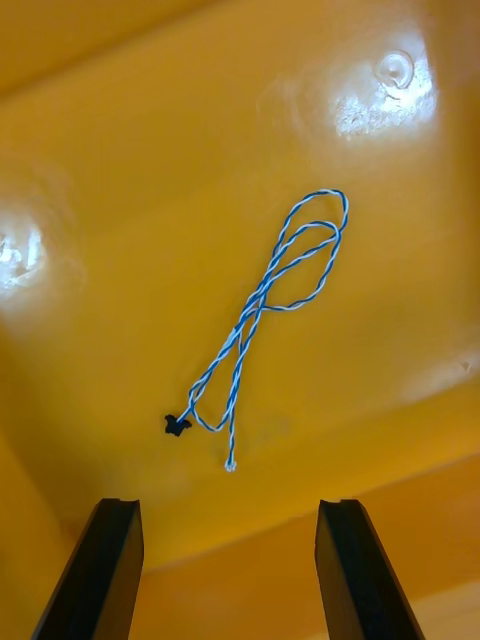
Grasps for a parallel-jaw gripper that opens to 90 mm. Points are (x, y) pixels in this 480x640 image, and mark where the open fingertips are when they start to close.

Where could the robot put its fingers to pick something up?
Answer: [[151, 363], [277, 394]]

